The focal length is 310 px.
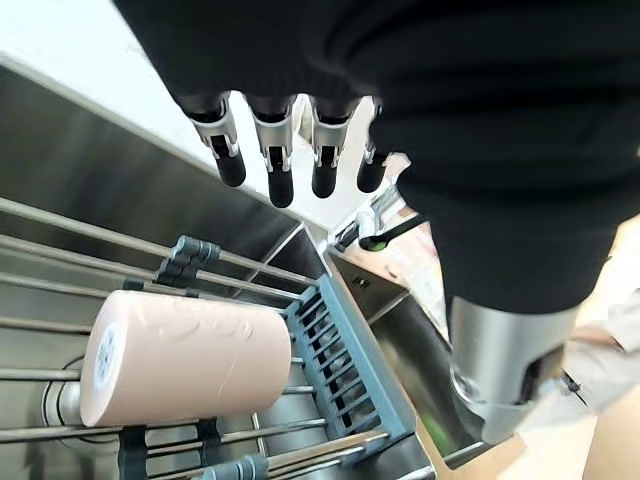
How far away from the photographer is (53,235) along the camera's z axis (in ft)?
1.133

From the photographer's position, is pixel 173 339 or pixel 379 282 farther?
pixel 379 282

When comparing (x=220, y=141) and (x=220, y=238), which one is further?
(x=220, y=238)

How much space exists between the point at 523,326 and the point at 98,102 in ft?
1.272

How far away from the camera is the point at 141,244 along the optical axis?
25.4cm

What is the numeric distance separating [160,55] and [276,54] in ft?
0.084

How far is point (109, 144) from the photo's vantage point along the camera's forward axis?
12.73 inches

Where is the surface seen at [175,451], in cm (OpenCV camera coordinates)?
(-10.2, 13.0, 21.1)

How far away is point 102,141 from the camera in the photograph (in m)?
0.319

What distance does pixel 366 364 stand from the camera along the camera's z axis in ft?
0.996

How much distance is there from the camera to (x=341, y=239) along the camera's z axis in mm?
535

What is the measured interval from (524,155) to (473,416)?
73 millimetres

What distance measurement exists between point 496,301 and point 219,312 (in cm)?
17.8

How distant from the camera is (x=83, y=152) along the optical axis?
1.043 ft

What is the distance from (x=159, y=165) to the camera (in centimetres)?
35.6

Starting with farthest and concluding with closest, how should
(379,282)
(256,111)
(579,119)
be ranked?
(379,282)
(256,111)
(579,119)

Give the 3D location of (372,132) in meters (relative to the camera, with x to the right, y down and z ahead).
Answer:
(0.009, -0.025, 0.062)
